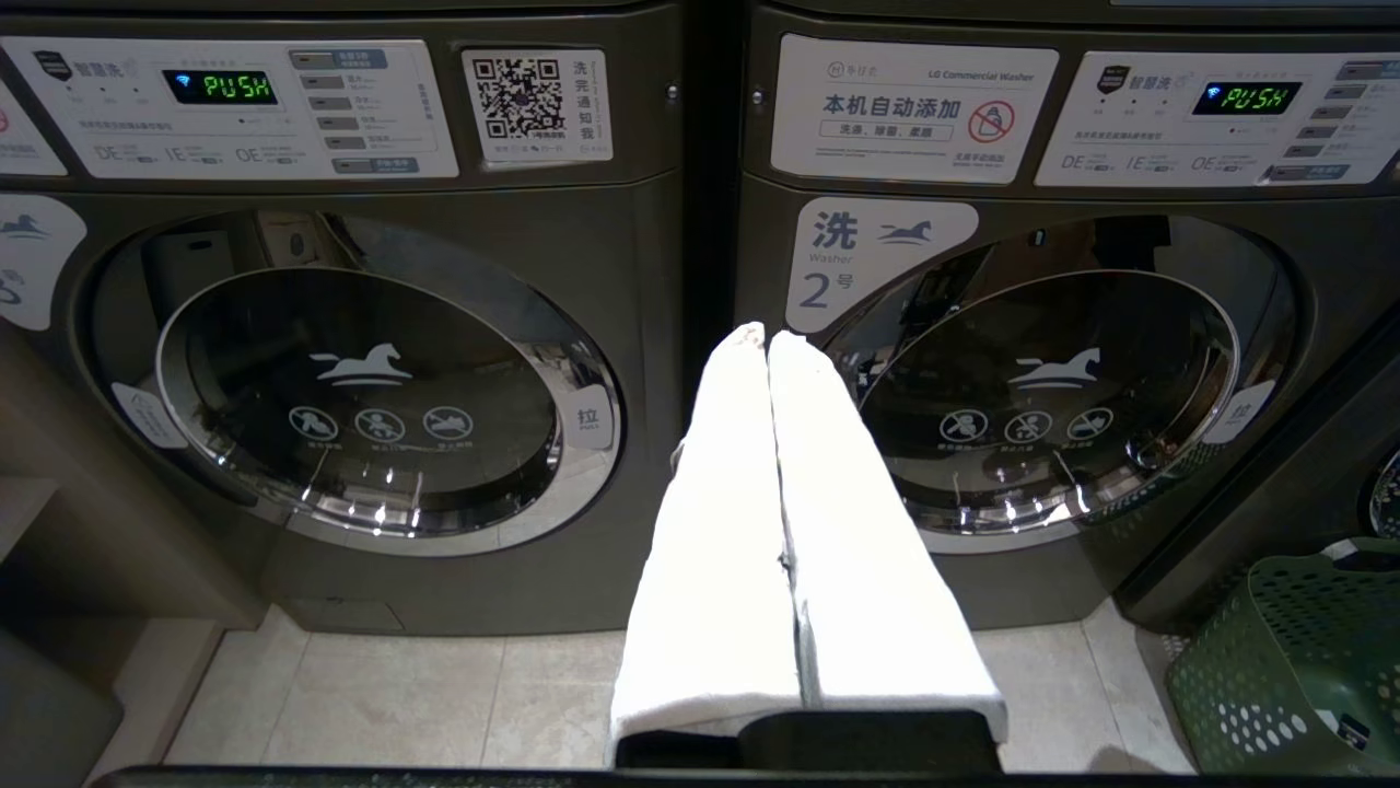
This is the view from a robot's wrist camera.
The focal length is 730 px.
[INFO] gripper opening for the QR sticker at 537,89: 9.7 cm
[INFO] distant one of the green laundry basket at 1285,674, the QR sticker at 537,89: the green laundry basket
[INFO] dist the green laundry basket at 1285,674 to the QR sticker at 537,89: 112.0 cm
